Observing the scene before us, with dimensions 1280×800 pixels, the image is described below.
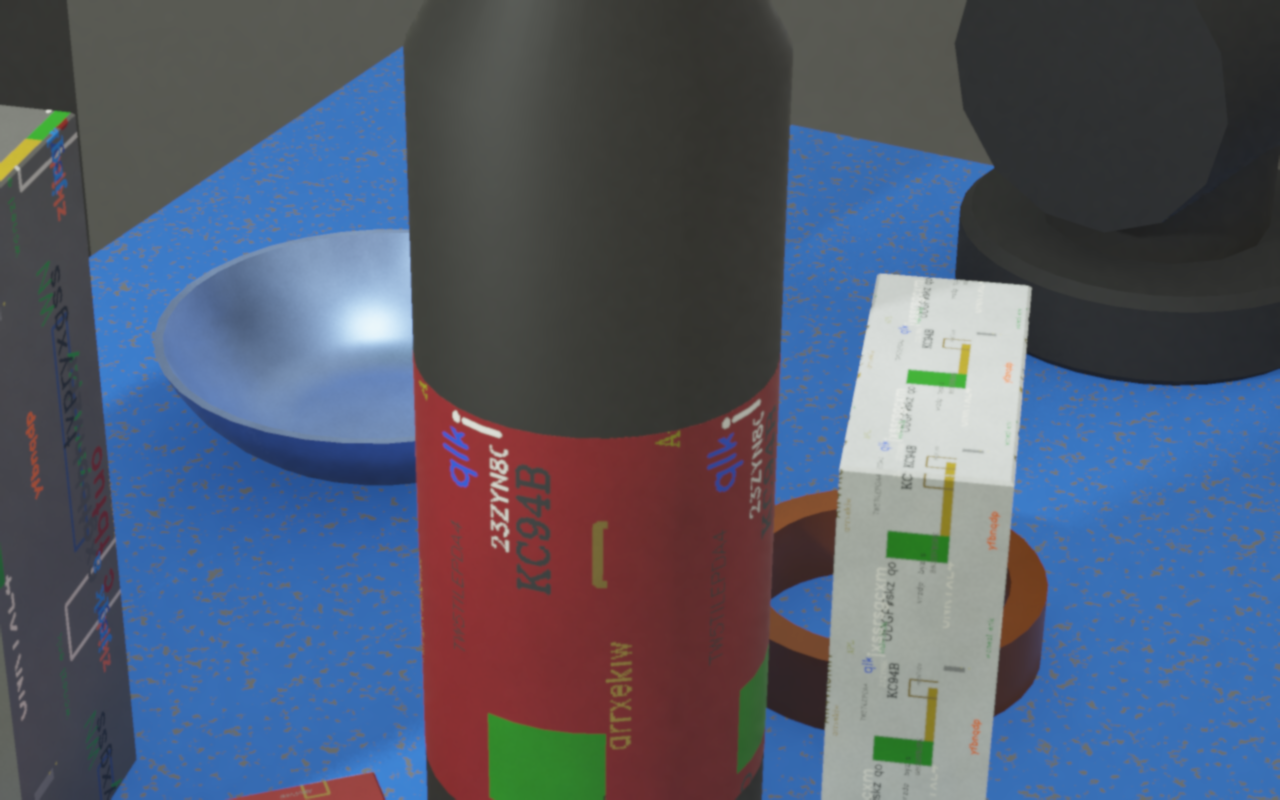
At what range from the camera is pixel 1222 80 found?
2.968 ft

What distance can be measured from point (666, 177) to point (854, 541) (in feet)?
0.289

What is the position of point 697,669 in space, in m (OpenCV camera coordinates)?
(0.014, 0.065, 0.668)

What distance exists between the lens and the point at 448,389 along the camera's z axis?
64.0 centimetres

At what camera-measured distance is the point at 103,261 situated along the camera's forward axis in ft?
3.433

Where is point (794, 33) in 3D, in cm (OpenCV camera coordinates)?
(19.8, -46.9, 356.2)

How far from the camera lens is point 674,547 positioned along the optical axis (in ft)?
2.123

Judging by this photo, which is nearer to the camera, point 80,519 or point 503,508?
point 503,508

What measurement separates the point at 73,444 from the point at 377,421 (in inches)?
9.37

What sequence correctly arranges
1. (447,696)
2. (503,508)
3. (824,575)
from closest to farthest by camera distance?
(503,508) → (447,696) → (824,575)

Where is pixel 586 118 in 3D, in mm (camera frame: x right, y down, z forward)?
(-11, -60, 590)

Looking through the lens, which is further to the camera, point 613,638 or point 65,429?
point 65,429

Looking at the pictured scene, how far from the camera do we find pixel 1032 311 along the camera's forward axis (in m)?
0.976

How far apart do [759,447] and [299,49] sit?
291.2cm

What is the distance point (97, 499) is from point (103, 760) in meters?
0.076

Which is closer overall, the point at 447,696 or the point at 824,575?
the point at 447,696

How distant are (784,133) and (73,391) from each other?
199mm

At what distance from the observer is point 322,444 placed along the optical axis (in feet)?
2.813

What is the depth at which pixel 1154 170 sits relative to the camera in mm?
935

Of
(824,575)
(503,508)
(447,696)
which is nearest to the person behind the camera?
(503,508)

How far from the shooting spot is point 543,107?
1.939ft

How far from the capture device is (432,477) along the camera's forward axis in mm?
660

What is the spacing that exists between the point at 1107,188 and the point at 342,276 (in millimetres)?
268
